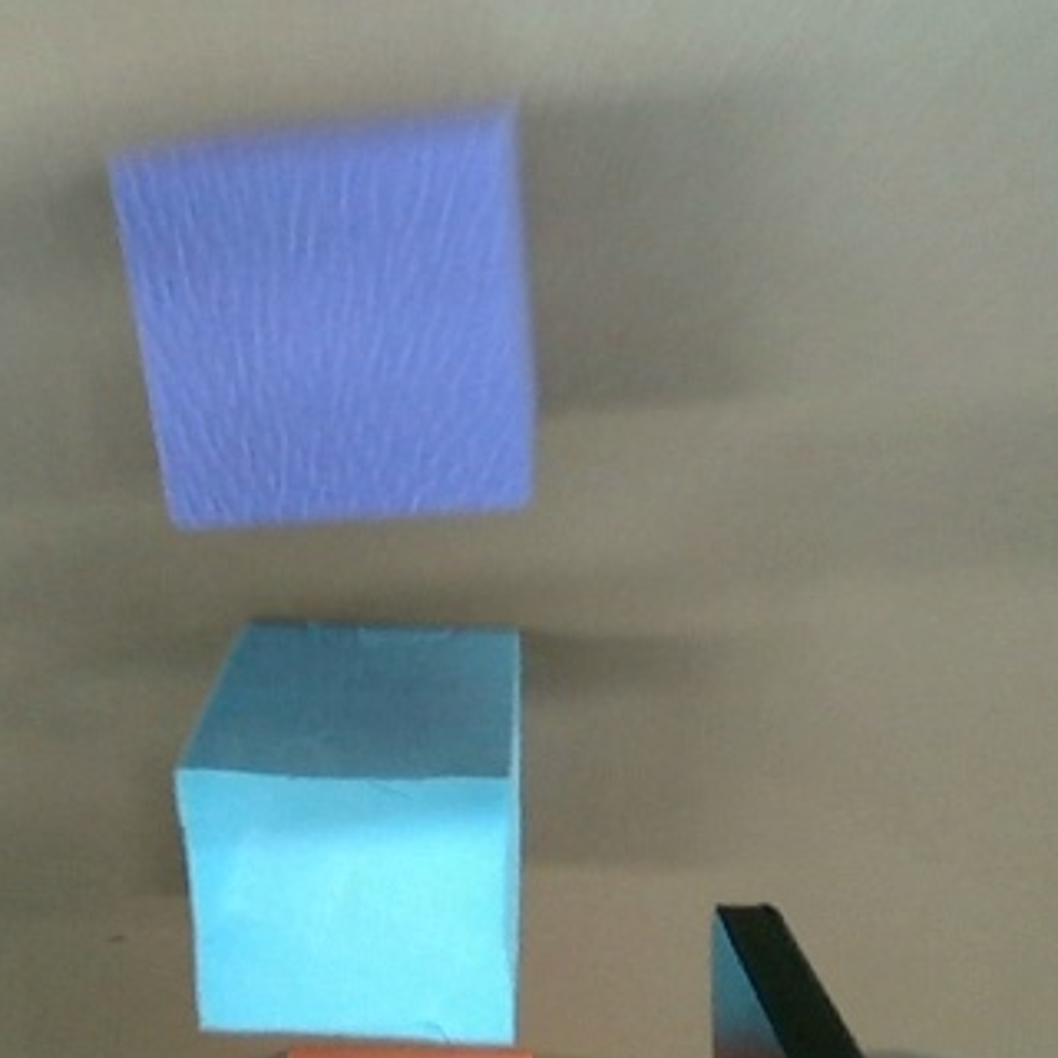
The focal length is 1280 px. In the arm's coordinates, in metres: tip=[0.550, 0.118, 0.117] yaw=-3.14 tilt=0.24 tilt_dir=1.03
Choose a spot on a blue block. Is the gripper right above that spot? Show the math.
Blue block: at (352, 775)
Spot straight below the gripper: (434, 571)
Offset right in the picture: about -0.009 m
Offset up in the picture: about -0.015 m
Picture right, in the arm's axes = (cos(yaw), sin(yaw)) = (cos(-3.14), sin(-3.14)) = (-1.000, -0.002)
Picture up, in the arm's axes = (-sin(yaw), cos(yaw)) = (0.002, -1.000)
Move = offset right * picture right + offset up * picture up = -0.009 * (-1.000, -0.002) + (-0.015) * (0.002, -1.000) = (0.009, 0.015) m
Target = tip + move = (0.550, 0.118) + (0.009, 0.015) = (0.559, 0.133) m
Distance to move = sqrt(0.009^2 + 0.015^2) = 0.017 m
Lined up (within 0.02 m)? 0.017 < 0.02, so yes
